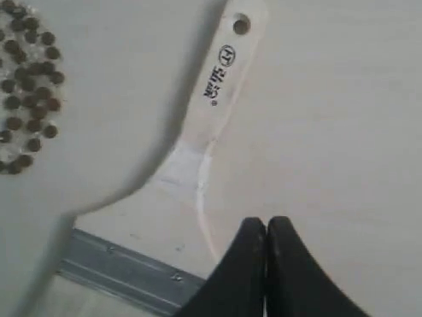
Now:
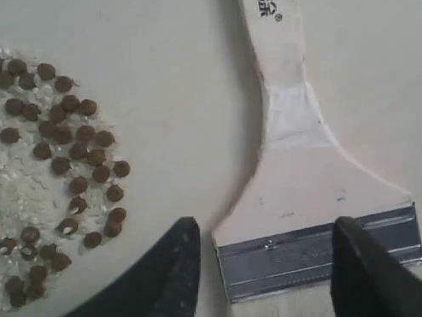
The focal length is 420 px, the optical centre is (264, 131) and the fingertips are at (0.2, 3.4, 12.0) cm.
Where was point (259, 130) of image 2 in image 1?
[158, 167]
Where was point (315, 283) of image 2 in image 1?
[125, 301]
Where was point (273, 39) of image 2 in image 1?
[202, 114]
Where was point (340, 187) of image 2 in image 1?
[182, 241]
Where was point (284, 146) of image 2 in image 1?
[163, 188]
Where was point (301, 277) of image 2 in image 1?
[117, 289]
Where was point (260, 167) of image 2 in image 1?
[138, 192]
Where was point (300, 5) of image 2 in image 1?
[232, 105]
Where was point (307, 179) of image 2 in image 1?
[165, 220]
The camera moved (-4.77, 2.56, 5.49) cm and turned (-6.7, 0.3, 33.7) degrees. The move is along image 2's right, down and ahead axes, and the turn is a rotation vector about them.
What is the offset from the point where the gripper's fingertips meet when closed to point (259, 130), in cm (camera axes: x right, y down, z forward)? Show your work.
Match in image 1: (158, 167)
Lens distortion: small
Corrected for the turn = (158, 167) rotated by (6.7, -0.3, -33.7) degrees = (180, 173)
Disparity in x = 180 − 259 = -79 px
Pixels from centre = 180 − 264 = -84 px
Depth = (focal length × move right − pixels from centre × move ahead) ÷ disparity = (420 × (-4.77) − (-84) × 5.49) ÷ (-79) = (-2003.4 − (-461.16)) ÷ (-79) = -1542.24 ÷ (-79) = 19.5 cm
Right of the camera = (x − centre x) × depth ÷ focal length = (259 − 264) × 19.5 ÷ 420 = -0.2 cm
Down from the camera = (y − centre y) × depth ÷ focal length = (130 − 131) × 19.5 ÷ 420 = 0.0 cm
Offset = (right, down, depth) − fingertips = (-0.2, 0.0, 19.5) − (0.2, 3.4, 12.0) = (-0.4, -3.4, 7.5) cm
Between the fingers? no
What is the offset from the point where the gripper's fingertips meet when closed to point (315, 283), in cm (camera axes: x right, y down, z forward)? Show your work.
Match in image 1: (125, 301)
Lens distortion: small
Corrected for the turn = (125, 301) rotated by (6.7, -0.3, -33.7) degrees = (228, 295)
Disparity in x = 228 − 315 = -87 px
Pixels from centre = 228 − 264 = -36 px
Depth = (focal length × move right − pixels from centre × move ahead) ÷ disparity = (420 × (-4.77) − (-36) × 5.49) ÷ (-87) = (-2003.4 − (-197.64)) ÷ (-87) = -1805.76 ÷ (-87) = 20.8 cm
Right of the camera = (x − centre x) × depth ÷ focal length = (315 − 264) × 20.8 ÷ 420 = 2.5 cm
Down from the camera = (y − centre y) × depth ÷ focal length = (283 − 131) × 20.8 ÷ 420 = 7.5 cm
Offset = (right, down, depth) − fingertips = (2.5, 7.5, 20.8) − (0.2, 3.4, 12.0) = (2.3, 4.1, 8.8) cm
Between the fingers? no
